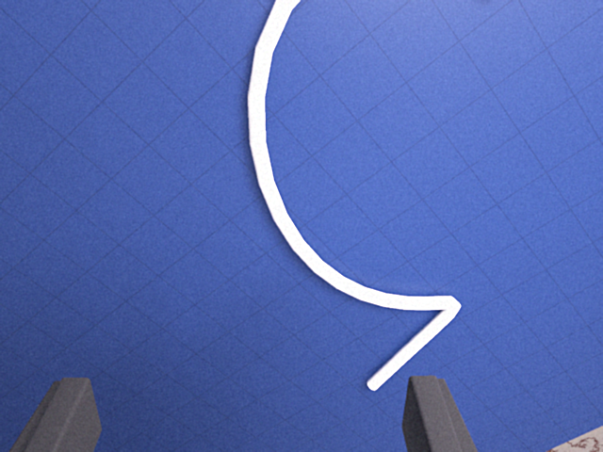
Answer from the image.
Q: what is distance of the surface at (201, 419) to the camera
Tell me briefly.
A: Looks like 29.4 cm.
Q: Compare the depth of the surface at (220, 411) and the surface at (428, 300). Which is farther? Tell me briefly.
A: The surface at (220, 411) lies farther out.
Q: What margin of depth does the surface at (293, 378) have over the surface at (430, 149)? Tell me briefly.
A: 6.8 cm.
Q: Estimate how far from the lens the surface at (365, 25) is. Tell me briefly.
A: Somewhere near 18.5 cm.
